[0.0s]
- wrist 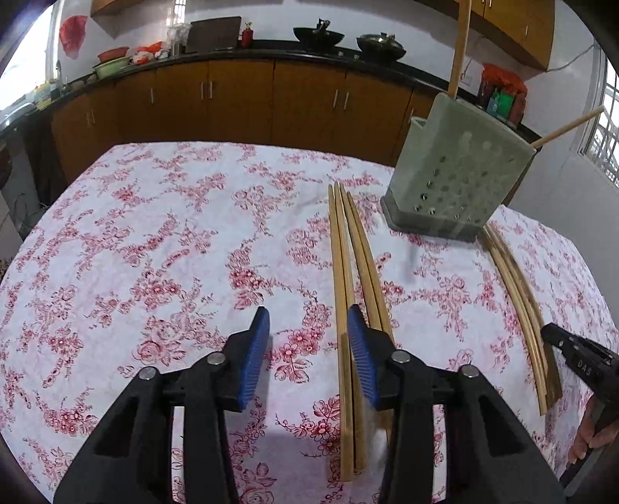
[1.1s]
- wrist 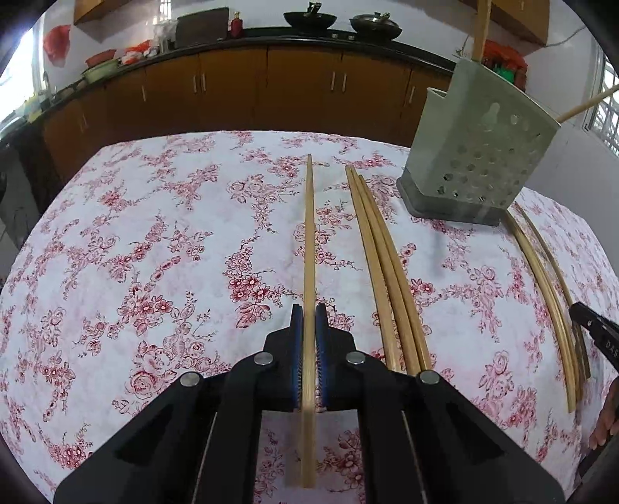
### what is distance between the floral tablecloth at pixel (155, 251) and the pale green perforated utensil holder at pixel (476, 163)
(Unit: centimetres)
25.5 centimeters

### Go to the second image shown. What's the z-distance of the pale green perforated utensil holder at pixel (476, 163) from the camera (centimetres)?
14.8 centimeters

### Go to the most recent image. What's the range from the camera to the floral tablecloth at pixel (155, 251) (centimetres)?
14.7 centimeters

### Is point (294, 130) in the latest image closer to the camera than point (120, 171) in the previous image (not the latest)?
no

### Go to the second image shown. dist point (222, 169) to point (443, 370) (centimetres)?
24.4 centimeters

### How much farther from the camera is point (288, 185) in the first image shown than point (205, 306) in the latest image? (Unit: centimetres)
12.6 centimeters

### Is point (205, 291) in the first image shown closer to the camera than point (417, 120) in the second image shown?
yes

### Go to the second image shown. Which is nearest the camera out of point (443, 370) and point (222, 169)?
point (443, 370)

